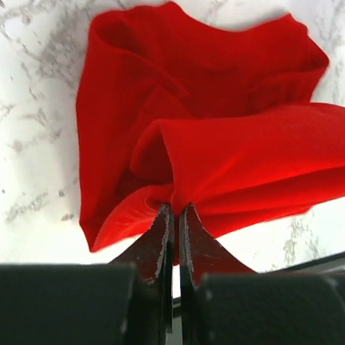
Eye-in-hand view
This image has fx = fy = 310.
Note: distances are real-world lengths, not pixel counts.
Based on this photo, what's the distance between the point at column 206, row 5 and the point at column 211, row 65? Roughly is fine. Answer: ~5 centimeters.
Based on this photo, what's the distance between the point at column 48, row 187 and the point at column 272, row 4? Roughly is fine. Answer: ~26 centimeters.
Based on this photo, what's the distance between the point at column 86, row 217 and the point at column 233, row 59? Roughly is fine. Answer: ~19 centimeters.
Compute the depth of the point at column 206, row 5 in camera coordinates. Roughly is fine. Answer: ~26 centimeters.
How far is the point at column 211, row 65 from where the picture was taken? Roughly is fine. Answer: ~28 centimeters.
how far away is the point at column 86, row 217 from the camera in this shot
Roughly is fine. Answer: ~27 centimeters.
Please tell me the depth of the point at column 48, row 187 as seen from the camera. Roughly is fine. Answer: ~26 centimeters.
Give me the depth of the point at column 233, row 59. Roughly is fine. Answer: ~28 centimeters.
